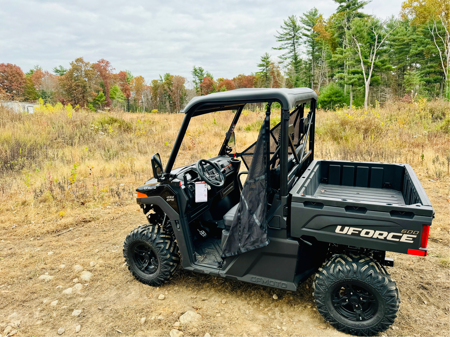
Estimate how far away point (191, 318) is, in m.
2.715
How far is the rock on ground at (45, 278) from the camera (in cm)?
347.9
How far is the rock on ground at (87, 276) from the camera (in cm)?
350.6
